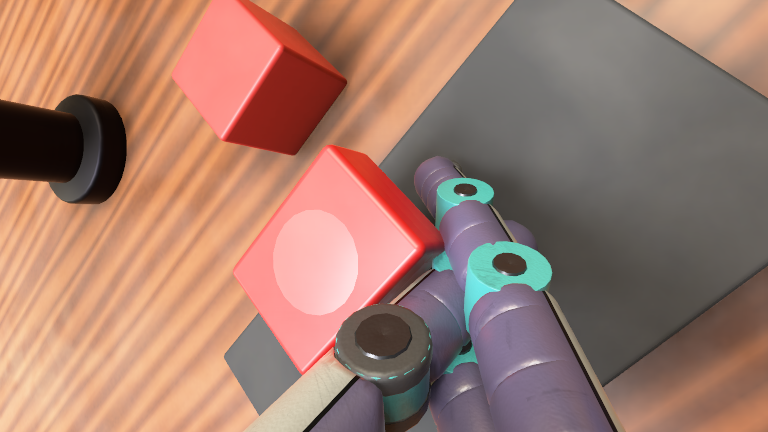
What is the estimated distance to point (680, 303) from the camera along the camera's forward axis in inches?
3.86

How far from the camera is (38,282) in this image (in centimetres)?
31.1

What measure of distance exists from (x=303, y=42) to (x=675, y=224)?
0.154 meters

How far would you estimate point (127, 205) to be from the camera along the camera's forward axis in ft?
0.851

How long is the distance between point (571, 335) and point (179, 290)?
8.92 inches

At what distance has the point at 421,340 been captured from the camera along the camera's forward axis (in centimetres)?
7.2

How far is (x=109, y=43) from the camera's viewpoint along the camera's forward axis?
27.0 cm

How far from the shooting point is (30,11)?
0.320m

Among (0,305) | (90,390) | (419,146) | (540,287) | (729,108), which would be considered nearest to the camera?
(540,287)

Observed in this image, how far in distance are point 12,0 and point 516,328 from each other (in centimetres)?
46.1

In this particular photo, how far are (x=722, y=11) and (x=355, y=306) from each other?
13.7 centimetres

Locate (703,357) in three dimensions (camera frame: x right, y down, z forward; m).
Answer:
(0.096, 0.042, 0.124)

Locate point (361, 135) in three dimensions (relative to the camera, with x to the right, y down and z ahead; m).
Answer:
(-0.010, -0.035, 0.180)

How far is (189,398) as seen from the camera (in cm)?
23.1

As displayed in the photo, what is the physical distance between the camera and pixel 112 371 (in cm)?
26.5

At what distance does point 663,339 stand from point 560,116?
0.061m

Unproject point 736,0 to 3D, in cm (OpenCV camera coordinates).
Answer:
(10.3, -6.3, 12.1)

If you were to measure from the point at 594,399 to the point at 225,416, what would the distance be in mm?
214

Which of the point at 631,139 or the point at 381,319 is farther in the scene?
the point at 631,139

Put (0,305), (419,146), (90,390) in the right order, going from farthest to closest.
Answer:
(0,305), (90,390), (419,146)

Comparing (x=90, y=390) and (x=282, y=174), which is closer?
(x=282, y=174)

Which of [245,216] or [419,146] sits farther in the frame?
[245,216]

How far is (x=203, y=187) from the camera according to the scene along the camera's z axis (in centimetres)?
22.7
